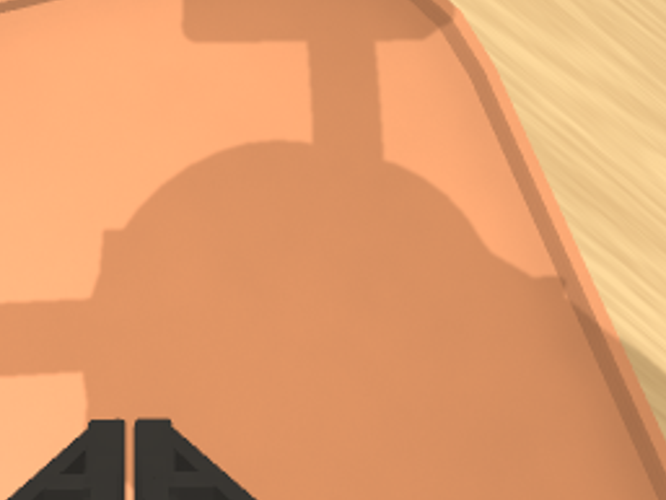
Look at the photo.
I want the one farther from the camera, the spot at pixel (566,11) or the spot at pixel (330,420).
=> spot at pixel (566,11)
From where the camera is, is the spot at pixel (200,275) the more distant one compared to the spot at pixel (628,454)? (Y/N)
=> N
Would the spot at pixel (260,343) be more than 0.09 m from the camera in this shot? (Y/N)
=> Y
